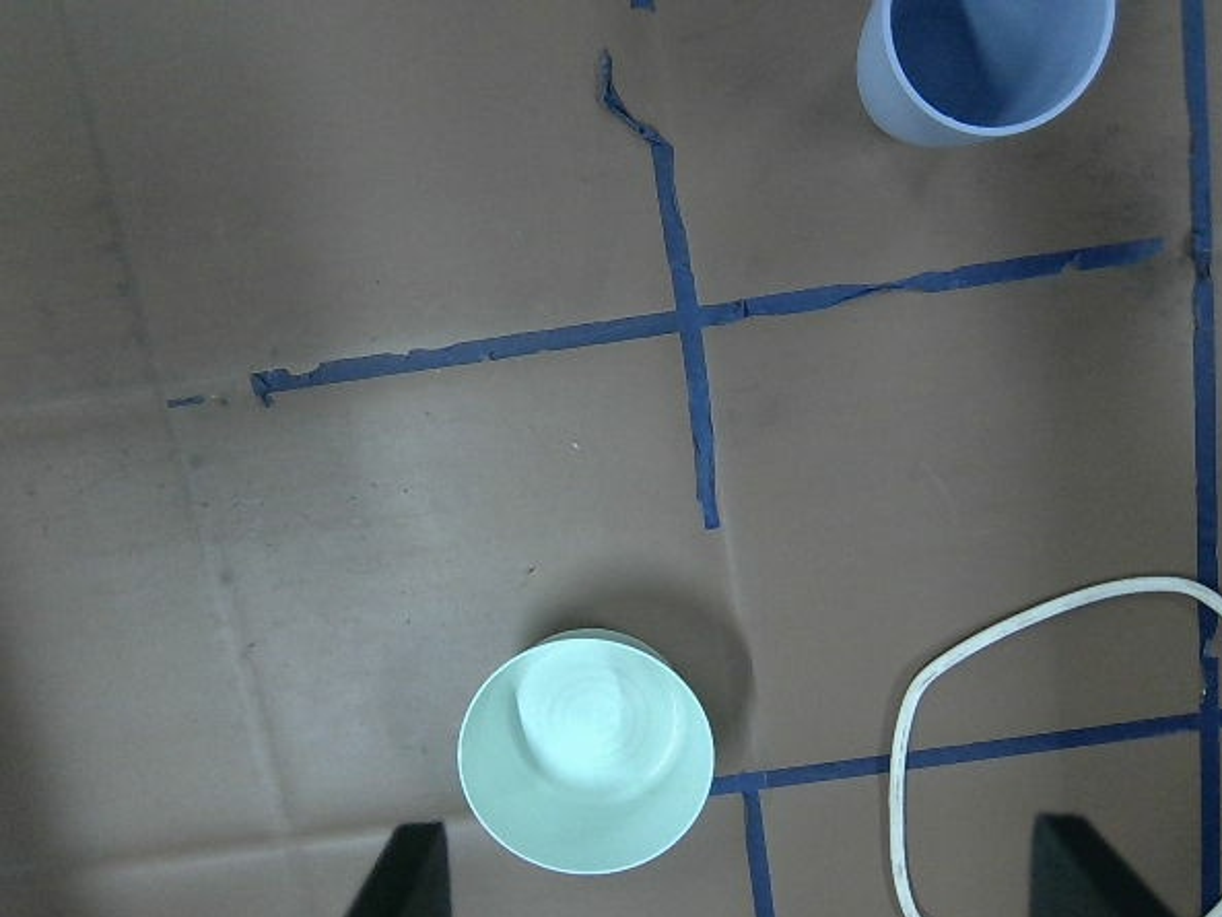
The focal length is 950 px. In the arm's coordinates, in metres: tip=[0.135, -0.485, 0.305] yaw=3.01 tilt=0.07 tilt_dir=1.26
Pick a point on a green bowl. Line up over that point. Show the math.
Green bowl: at (588, 753)
Spot straight below the gripper: (698, 513)
Offset right in the picture ≈ -0.058 m
Offset up in the picture ≈ -0.125 m
Picture right, in the arm's axes = (cos(yaw), sin(yaw)) = (cos(3.01), sin(3.01)) = (-0.991, 0.131)
Picture up, in the arm's axes = (-sin(yaw), cos(yaw)) = (-0.131, -0.991)
Move = offset right · picture right + offset up · picture up = -0.058 · (-0.991, 0.131) + (-0.125) · (-0.131, -0.991) = (0.074, 0.116) m
Target = tip + move = (0.135, -0.485) + (0.074, 0.116) = (0.209, -0.369) m
Distance to move = √(0.074² + 0.116²) = 0.138 m
Already lined up (within 0.02 m)? 0.138 ≥ 0.02, so no
